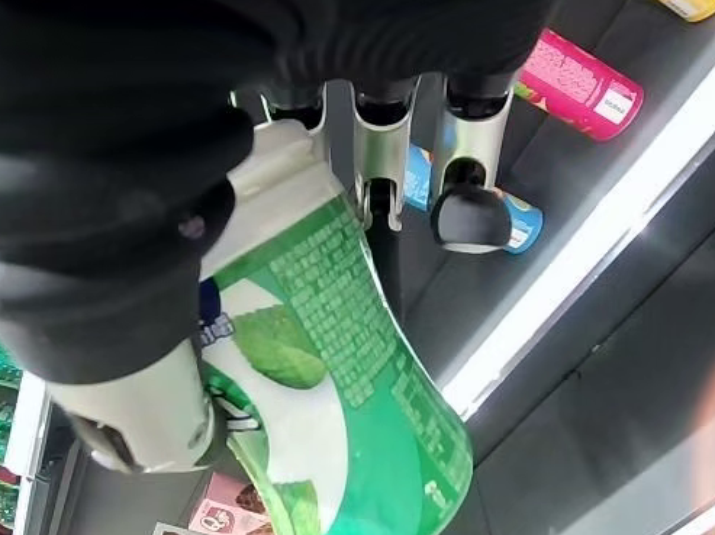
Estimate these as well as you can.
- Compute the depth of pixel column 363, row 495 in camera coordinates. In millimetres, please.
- It's 118 millimetres away.
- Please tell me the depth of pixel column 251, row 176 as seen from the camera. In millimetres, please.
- 97 millimetres or so.
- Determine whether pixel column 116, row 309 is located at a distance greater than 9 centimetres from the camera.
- No
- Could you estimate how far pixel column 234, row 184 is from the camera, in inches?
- About 3.7 inches.
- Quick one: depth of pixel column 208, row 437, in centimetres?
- Estimated at 10.2 centimetres.
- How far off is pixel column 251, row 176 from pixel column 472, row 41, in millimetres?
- It's about 51 millimetres.
